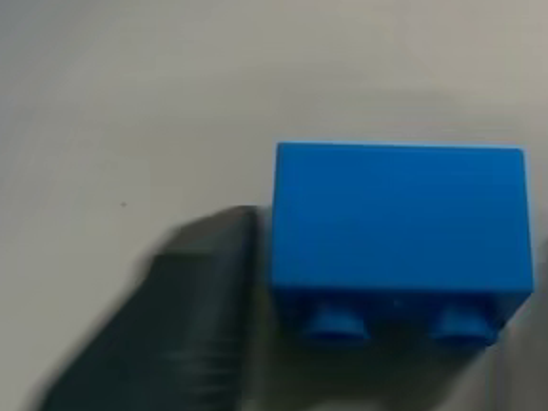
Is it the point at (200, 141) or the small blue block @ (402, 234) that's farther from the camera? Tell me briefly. The point at (200, 141).
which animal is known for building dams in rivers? beavers build dams out of branches and mud.
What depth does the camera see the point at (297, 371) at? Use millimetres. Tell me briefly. That's 100 millimetres.
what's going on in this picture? a blue toy brick with studs along its lower side sits against a plain pale surface, with a blurry dark gripper finger beside it.
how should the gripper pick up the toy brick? squeeze it gently by its flat opposite sides
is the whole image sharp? no, the dark shape on the left is blurry
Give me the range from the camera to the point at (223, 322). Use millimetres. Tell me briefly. That's 80 millimetres.
